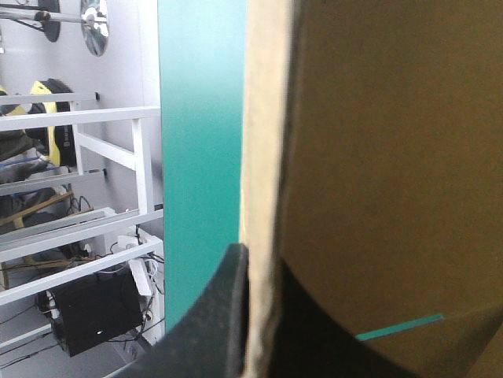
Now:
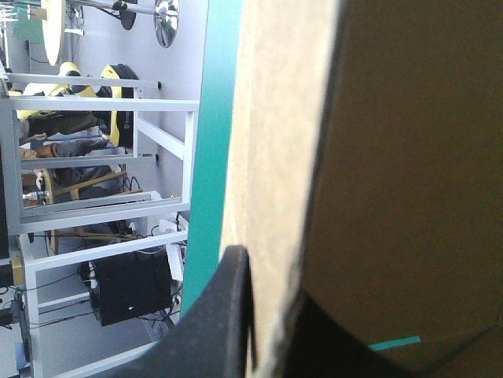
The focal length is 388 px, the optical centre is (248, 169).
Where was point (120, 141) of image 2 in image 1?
[62, 160]
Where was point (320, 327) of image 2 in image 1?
on the gripper
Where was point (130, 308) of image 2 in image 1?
[99, 332]
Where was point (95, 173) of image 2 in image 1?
[38, 198]
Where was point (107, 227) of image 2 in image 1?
[59, 253]
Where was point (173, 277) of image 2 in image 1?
[140, 293]
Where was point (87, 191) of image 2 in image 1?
[32, 218]
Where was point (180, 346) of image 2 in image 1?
on the gripper
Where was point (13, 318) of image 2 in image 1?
out of view
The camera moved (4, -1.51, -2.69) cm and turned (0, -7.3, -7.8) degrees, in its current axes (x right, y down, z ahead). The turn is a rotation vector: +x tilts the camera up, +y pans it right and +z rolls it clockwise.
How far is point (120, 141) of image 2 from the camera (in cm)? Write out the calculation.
Match in image 1: (62, 160)
Lens distortion: small
With the camera's turn undone = (62, 160) rotated by (0, 7.3, 7.8) degrees = (122, 140)
Shift in x = 122 - 120 = 2 px, too small to triangulate
Depth ~ 443.2 cm
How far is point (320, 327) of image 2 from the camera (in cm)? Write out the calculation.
Match in image 1: it moves with the camera, so can't triangulate
Depth ~ 7.3 cm
